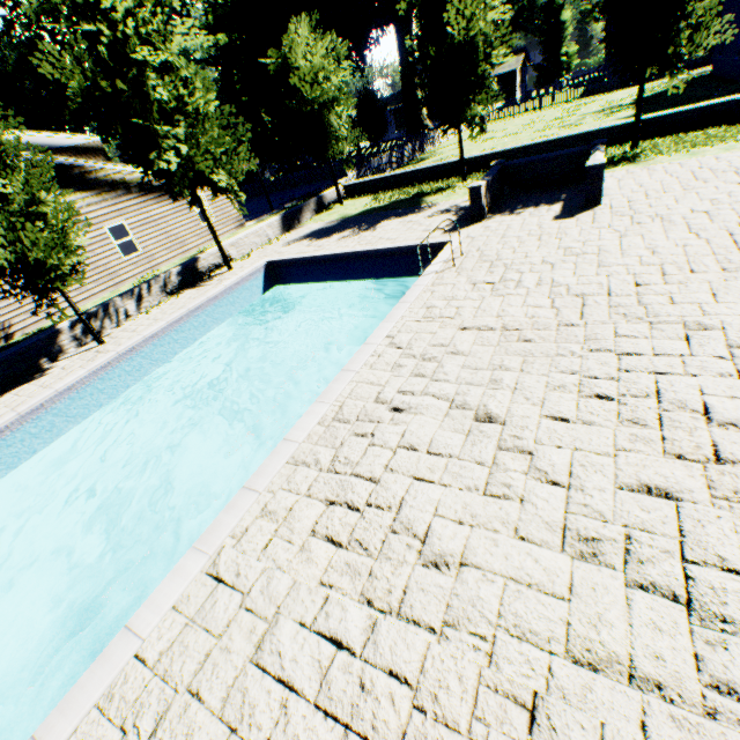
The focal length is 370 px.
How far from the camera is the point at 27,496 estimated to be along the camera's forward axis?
873 cm

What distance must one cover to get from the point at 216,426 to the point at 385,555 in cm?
748

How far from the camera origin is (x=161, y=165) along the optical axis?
10.8 m

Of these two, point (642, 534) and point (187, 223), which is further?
point (187, 223)

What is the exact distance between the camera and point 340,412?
5488mm

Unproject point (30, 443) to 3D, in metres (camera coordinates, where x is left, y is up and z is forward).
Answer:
(7.99, -1.73, 8.71)

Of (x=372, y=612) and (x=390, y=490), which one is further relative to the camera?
(x=390, y=490)

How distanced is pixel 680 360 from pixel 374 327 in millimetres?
9489

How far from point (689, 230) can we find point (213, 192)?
14.0m

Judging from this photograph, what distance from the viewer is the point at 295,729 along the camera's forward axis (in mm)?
2639

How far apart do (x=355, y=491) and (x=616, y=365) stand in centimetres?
372

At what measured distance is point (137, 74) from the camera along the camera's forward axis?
400 inches

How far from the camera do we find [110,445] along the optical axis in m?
10.0

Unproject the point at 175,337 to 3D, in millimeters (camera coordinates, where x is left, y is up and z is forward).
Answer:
(6088, 1030, 11562)

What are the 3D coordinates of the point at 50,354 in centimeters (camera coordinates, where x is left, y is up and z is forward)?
(929, 45, 1075)

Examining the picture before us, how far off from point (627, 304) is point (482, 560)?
4.90m

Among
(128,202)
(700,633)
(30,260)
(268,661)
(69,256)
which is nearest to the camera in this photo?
(700,633)

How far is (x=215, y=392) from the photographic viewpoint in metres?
11.4

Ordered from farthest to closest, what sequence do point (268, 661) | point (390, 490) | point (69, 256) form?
point (69, 256) → point (390, 490) → point (268, 661)

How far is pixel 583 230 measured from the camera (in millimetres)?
8875

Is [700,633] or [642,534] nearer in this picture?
[700,633]

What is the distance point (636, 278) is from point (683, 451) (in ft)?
13.4

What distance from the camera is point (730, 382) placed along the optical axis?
4145 mm
